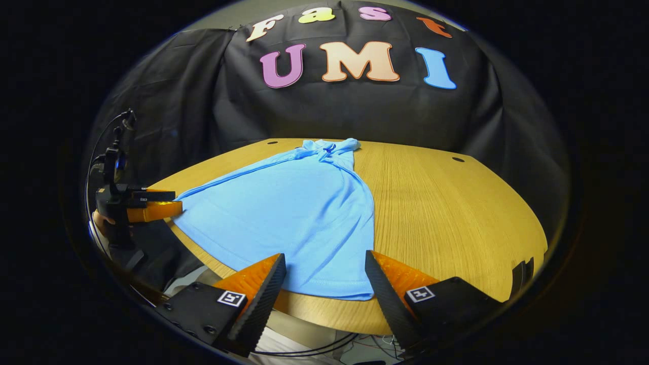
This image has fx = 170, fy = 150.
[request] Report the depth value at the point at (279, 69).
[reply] 612 millimetres
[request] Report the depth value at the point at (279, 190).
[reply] 290 millimetres
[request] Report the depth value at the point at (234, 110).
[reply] 806 millimetres
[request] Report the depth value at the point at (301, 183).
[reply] 314 millimetres
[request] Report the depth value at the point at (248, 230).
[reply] 190 millimetres
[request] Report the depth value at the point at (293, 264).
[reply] 142 millimetres
